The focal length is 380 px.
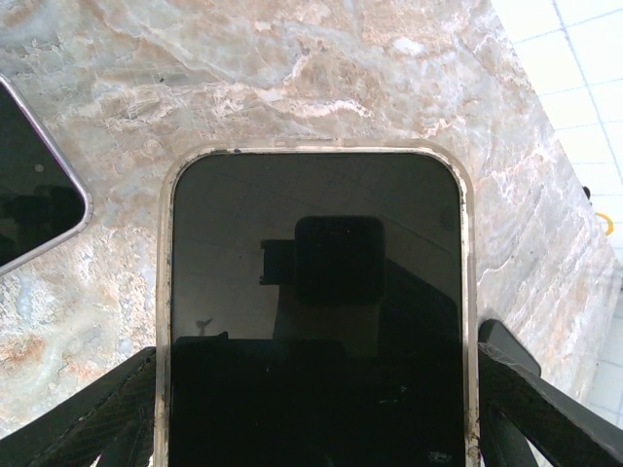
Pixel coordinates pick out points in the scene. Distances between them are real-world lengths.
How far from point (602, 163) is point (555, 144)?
9.2 cm

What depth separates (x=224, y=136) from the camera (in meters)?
0.214

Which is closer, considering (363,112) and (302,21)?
(302,21)

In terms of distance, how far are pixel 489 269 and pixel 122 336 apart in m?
0.339

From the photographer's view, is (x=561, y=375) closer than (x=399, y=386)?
No

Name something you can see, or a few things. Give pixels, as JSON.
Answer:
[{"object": "clear phone case", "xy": [164, 292]}]

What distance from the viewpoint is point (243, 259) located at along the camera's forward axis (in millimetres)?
91

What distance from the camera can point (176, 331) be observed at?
8.9 centimetres

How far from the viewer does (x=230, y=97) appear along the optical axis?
0.704 feet

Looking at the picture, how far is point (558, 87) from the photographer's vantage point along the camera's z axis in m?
0.424

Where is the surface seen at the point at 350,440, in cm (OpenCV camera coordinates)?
(0.9, 4.6, 8.6)

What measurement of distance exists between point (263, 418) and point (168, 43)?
0.613 feet

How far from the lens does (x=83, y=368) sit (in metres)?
0.180

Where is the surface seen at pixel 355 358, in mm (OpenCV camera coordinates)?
(10, 28, 88)

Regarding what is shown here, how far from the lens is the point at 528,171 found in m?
0.421

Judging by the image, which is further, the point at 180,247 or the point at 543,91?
the point at 543,91

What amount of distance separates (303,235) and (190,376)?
42 millimetres

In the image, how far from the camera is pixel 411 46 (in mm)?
298
